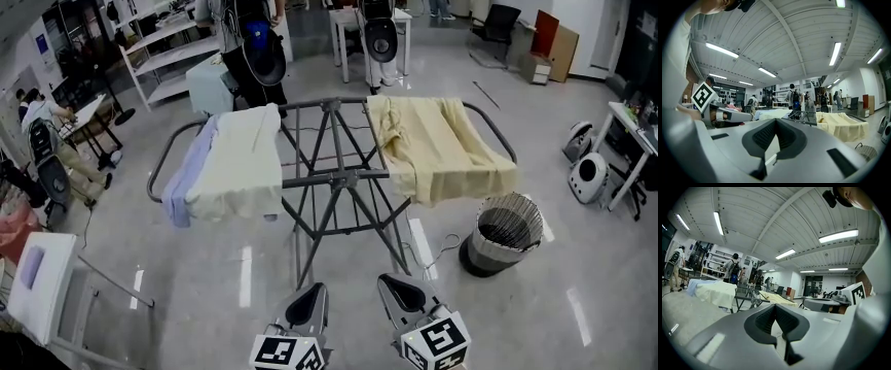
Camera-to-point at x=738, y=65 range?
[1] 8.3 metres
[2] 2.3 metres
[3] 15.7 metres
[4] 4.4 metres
2

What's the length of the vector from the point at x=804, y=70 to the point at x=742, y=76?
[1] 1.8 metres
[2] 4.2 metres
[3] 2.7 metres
2

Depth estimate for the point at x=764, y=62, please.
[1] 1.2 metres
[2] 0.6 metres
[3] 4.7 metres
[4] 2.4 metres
4

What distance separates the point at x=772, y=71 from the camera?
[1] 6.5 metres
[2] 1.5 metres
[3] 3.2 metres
3

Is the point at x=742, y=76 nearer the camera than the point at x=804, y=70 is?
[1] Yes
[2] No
2

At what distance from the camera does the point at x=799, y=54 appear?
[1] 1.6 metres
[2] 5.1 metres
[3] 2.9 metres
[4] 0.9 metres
1

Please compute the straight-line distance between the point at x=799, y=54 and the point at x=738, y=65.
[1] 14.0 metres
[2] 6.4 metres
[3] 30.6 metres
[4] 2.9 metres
4

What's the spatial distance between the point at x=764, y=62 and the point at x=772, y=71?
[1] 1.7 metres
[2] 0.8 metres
2

